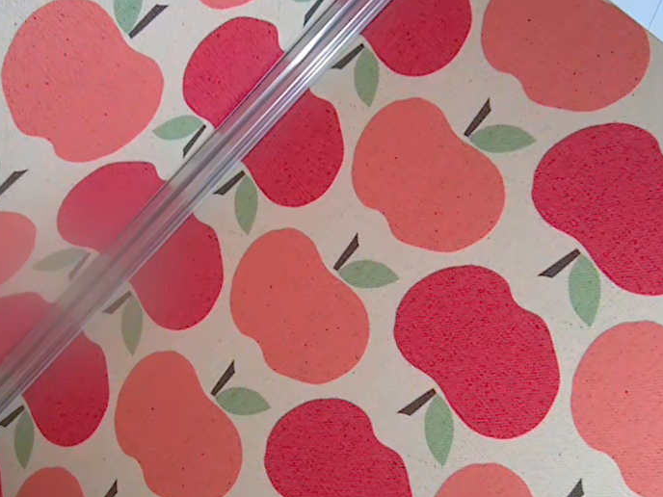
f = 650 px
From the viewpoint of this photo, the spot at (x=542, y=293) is 69.8 centimeters away.
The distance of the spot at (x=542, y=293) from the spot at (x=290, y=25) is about 40.8 centimeters.
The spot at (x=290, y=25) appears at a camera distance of 79.2 centimeters.
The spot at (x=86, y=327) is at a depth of 81.6 centimeters.
